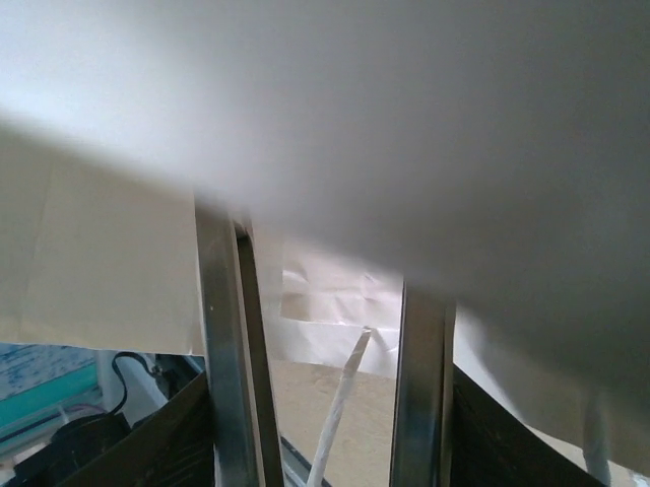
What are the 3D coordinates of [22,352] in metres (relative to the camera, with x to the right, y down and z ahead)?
(-0.429, 0.158, 0.558)

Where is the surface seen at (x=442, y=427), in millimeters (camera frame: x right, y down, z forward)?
(23, 36, 77)

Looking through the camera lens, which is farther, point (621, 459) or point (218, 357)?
point (621, 459)

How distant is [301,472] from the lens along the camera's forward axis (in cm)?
32.0

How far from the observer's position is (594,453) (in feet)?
0.534

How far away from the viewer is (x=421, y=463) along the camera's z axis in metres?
0.074

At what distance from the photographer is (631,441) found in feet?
0.504

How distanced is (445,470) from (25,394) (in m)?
0.717

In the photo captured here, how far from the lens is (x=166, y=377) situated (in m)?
0.426

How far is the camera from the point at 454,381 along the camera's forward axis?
0.082m

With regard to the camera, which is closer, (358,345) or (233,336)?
(233,336)

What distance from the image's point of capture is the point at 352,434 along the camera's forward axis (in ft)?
0.870

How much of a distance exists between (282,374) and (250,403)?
0.779 feet

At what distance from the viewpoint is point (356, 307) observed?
0.590 feet

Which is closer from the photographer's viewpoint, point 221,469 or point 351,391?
point 221,469

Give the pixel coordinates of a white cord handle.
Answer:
[340, 401]

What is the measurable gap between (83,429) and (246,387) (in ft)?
1.044

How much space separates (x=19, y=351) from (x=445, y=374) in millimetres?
668
